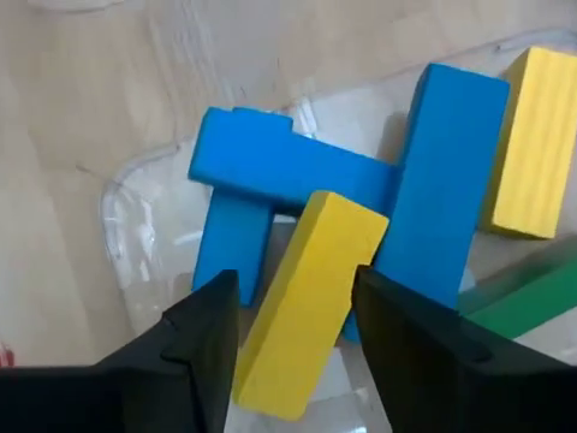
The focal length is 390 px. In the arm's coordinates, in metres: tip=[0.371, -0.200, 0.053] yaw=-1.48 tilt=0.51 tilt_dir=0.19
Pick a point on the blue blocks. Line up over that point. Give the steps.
Blue blocks: pixel (283, 168)
Spot straight below the gripper: (294, 283)
Gap right in the image ≈ -0.003 m
Gap up in the image ≈ 0.040 m
Image right, in the arm's axes = (cos(yaw), sin(yaw)) = (cos(-1.48), sin(-1.48)) = (0.091, -0.996)
Image up, in the arm's axes = (-sin(yaw), cos(yaw)) = (0.996, 0.091)
Move = gap right × image right + gap up × image up = -0.003 × (0.091, -0.996) + 0.040 × (0.996, 0.091) = (0.040, 0.007) m
Goal = tip + move = (0.371, -0.200) + (0.040, 0.007) = (0.411, -0.193) m
Length of the move = √(0.040² + 0.007²) = 0.041 m
Lined up to begin with (within 0.02 m)? 0.041 ≥ 0.02, so no
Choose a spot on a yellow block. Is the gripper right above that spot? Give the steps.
Yellow block: pixel (308, 300)
Spot straight below the gripper: (294, 283)
Gap right in the image ≈ 0.005 m
Gap up in the image ≈ -0.005 m
Image right, in the arm's axes = (cos(yaw), sin(yaw)) = (cos(-1.48), sin(-1.48)) = (0.091, -0.996)
Image up, in the arm's axes = (-sin(yaw), cos(yaw)) = (0.996, 0.091)
Move = gap right × image right + gap up × image up = 0.005 × (0.091, -0.996) + (-0.005) × (0.996, 0.091) = (-0.005, -0.005) m
Goal = tip + move = (0.371, -0.200) + (-0.005, -0.005) = (0.366, -0.205) m
Length of the move = √((-0.005)² + (-0.005)²) = 0.007 m
Lined up (within 0.02 m)? 0.007 < 0.02, so yes
